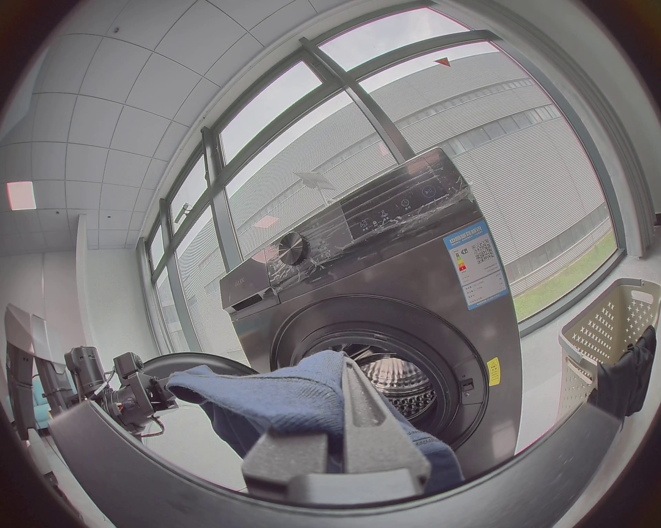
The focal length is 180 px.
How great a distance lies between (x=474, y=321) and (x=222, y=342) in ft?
7.278

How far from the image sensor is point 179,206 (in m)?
1.995

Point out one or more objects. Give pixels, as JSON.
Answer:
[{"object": "pale laundry basket", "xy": [607, 324]}, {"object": "dark garment", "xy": [622, 381]}]

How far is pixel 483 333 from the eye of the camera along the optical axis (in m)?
0.202

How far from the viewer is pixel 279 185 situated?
50.75 inches

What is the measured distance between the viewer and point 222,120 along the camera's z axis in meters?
1.554

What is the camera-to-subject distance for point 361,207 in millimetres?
265

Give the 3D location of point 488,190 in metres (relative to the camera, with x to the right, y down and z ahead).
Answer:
(0.827, -0.385, 0.719)

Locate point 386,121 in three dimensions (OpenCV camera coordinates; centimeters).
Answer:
(30.0, -78.5, 80.9)

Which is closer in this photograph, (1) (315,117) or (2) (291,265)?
(2) (291,265)

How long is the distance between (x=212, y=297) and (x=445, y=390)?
2.097m

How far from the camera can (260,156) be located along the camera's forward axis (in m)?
1.358

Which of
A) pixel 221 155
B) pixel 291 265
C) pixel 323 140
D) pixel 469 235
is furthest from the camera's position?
pixel 221 155

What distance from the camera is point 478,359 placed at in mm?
206

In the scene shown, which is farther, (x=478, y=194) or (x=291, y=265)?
(x=478, y=194)

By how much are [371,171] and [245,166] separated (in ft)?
3.881

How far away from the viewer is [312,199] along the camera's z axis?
1172mm

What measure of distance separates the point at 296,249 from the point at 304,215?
95.3 cm
